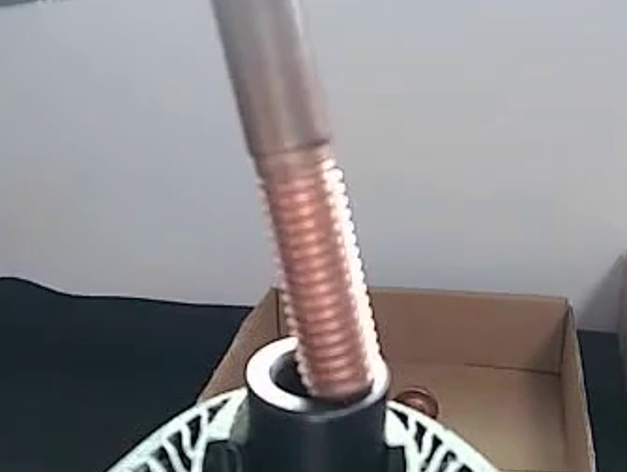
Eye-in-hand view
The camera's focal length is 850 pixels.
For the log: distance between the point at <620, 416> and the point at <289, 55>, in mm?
about 348 millimeters
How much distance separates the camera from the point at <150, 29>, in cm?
about 46.9 centimeters
